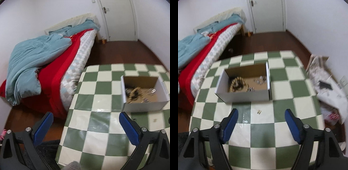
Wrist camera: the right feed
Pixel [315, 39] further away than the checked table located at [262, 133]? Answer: Yes.
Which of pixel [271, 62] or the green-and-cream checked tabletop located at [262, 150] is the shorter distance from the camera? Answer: green-and-cream checked tabletop located at [262, 150]
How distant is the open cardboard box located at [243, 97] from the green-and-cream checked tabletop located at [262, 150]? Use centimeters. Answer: 17.8
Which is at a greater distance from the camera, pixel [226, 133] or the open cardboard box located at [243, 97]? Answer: open cardboard box located at [243, 97]
